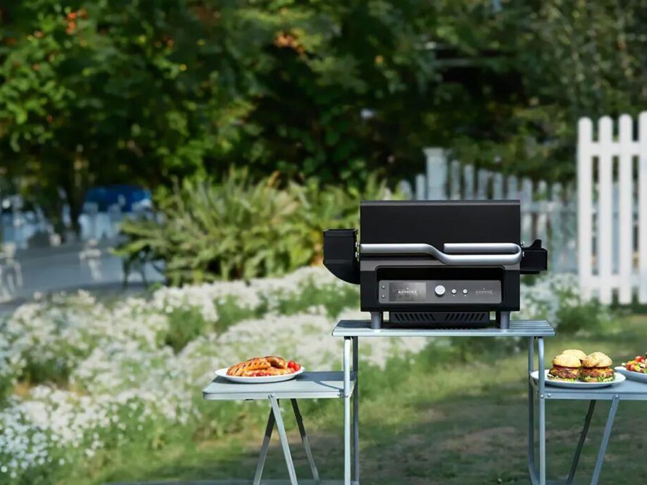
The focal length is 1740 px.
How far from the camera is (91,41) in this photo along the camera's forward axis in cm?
1926

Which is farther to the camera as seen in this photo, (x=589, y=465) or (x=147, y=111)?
(x=147, y=111)

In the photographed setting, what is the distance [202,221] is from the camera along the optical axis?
16274 millimetres

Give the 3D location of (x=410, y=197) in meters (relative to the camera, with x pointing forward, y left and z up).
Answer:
(18.79, -0.94, 0.49)

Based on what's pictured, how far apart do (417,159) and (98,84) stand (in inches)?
159

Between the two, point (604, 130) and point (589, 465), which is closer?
point (589, 465)

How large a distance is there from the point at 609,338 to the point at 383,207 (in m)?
7.31

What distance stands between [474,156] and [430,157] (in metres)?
2.67

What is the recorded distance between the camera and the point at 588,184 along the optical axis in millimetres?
15710

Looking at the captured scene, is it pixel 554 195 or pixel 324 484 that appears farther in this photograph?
pixel 554 195

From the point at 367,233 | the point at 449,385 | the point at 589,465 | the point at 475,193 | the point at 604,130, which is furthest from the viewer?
the point at 475,193

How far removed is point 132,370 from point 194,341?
1307 mm

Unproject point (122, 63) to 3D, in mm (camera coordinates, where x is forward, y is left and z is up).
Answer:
(19500, 2252, 2005)

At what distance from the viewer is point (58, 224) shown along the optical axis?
30135 mm

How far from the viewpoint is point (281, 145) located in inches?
785

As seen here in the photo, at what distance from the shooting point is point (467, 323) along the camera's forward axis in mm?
6525

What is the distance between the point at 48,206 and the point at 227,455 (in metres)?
21.2

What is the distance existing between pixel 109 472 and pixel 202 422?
1.09m

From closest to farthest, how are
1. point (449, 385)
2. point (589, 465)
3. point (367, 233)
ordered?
point (367, 233), point (589, 465), point (449, 385)

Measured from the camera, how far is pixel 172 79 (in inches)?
781

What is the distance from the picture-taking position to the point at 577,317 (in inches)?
555

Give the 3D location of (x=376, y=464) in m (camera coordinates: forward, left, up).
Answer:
(8.77, -0.27, -1.12)

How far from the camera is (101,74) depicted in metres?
19.5
